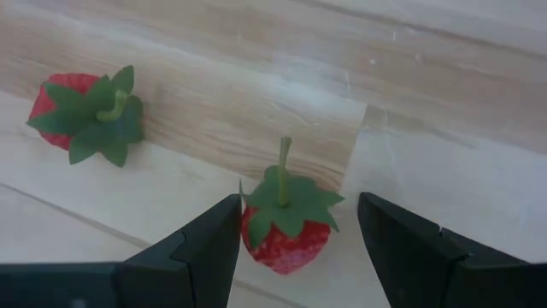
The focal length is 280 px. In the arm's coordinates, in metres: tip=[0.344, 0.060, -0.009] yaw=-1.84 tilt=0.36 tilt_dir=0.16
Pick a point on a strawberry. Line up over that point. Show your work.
Strawberry: at (285, 227)
Going straight down, the gripper lands at: (301, 202)
Offset right in the image: about -0.005 m
Offset up in the image: about -0.007 m
Image right, in the arm's axes = (cos(yaw), sin(yaw)) = (cos(-1.84), sin(-1.84)) = (-0.266, -0.964)
Image up, in the arm's axes = (-sin(yaw), cos(yaw)) = (0.964, -0.266)
Move = offset right * image right + offset up * image up = -0.005 * (-0.266, -0.964) + (-0.007) * (0.964, -0.266) = (-0.005, 0.007) m
New position = tip + move = (0.344, 0.060) + (-0.005, 0.007) = (0.339, 0.067) m
Length of the move = sqrt((-0.005)^2 + 0.007^2) = 0.009 m
Already lined up (within 0.02 m)? 0.009 < 0.02, so yes
